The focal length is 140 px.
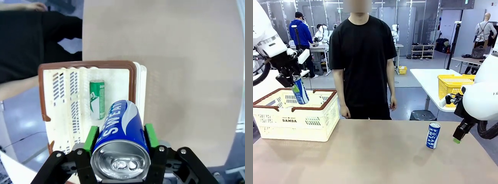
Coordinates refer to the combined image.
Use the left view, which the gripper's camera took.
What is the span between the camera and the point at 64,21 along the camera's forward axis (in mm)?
701

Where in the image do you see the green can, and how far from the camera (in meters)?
[97,99], 0.456 meters

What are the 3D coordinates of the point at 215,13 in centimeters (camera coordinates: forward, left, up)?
(33.6, -32.1, 27.7)

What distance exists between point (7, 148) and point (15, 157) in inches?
13.75

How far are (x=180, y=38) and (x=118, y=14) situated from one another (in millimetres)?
225

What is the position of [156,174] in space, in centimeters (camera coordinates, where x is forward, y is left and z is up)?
(7.5, -2.1, -4.9)

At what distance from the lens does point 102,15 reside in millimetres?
444

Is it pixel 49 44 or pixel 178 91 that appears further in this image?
pixel 49 44

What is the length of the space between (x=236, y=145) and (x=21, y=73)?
6.742 feet

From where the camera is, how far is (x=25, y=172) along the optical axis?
0.85 meters

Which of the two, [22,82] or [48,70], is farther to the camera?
[22,82]

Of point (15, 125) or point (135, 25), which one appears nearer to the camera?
point (135, 25)

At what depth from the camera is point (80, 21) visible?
84.8 cm

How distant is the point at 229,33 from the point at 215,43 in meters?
0.07

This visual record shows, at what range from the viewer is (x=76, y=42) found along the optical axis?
133.9cm

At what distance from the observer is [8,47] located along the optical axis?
41.4 centimetres

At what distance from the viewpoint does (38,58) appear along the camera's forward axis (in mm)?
557

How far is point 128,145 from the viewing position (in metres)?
0.10
